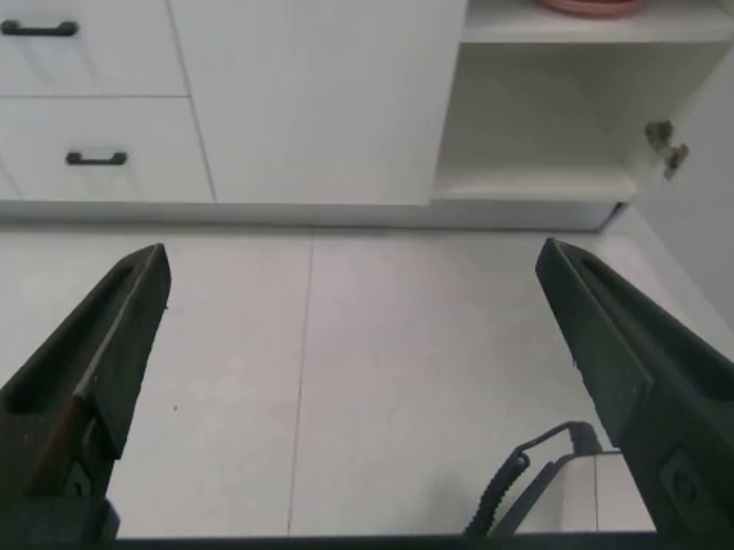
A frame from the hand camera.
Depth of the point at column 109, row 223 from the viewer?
38.2 in.
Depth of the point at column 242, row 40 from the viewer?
25.8 in.
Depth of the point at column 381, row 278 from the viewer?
36.2 in.
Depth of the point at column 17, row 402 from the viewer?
2.9 in.
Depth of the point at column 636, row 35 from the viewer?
27.5 in.
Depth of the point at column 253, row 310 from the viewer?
33.6 in.
